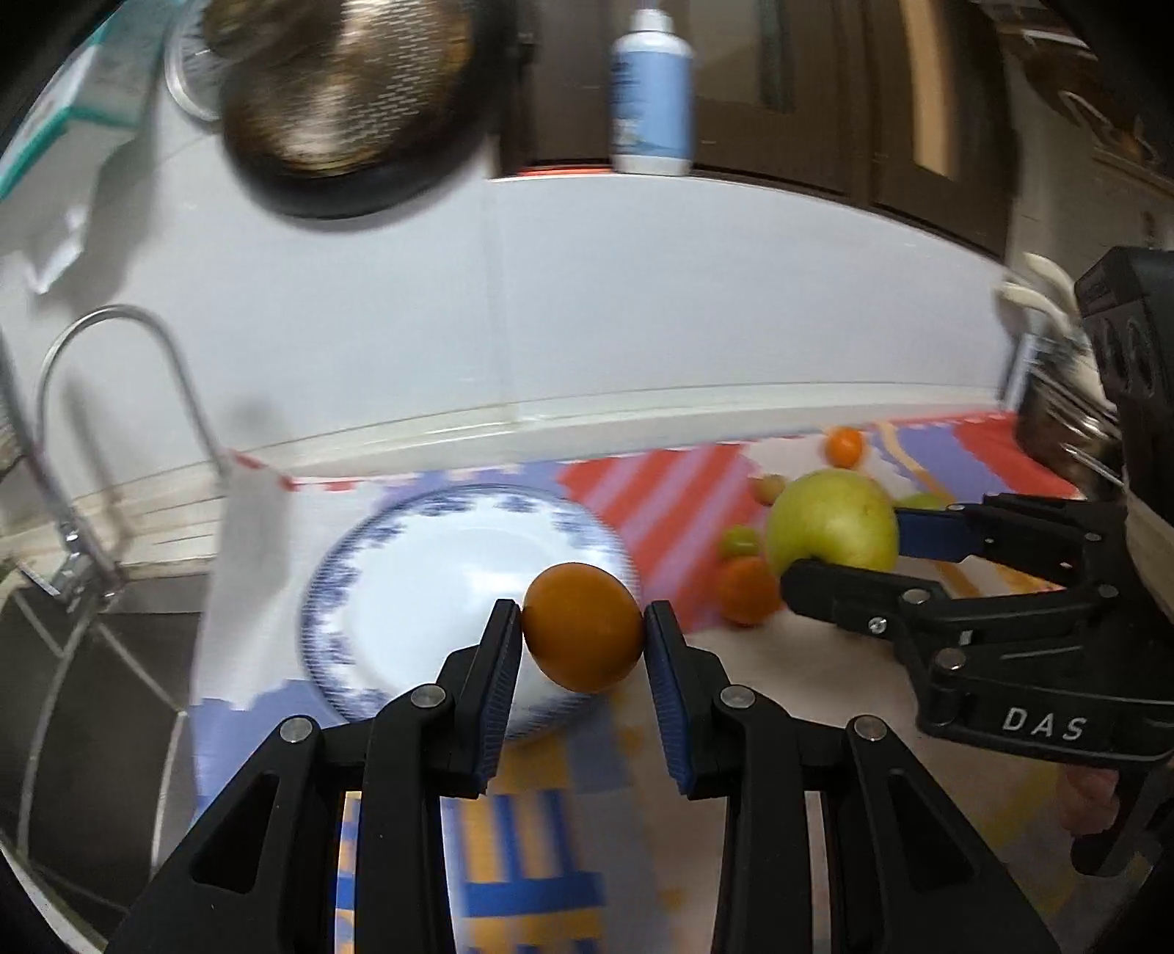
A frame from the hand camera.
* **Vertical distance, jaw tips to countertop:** 11.4 cm
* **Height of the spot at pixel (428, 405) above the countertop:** 6.5 cm
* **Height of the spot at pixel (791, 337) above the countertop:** 10.6 cm
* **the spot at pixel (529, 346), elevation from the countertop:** 10.6 cm
